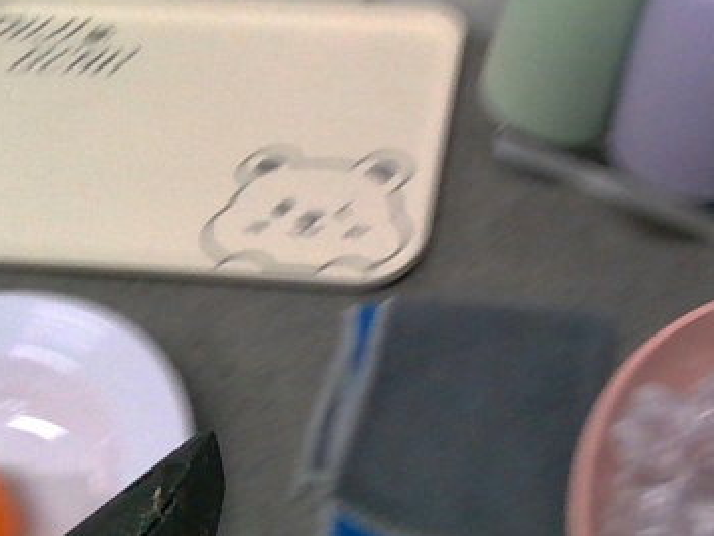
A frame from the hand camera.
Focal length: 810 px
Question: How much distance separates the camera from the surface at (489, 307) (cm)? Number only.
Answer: 39.7

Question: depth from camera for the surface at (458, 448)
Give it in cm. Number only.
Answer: 35.1

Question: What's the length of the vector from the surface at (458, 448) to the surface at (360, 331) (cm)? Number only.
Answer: 7.8

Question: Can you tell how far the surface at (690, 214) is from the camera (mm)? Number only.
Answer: 431

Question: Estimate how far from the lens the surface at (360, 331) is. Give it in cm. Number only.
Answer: 39.4

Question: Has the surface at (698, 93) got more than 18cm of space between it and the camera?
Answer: yes

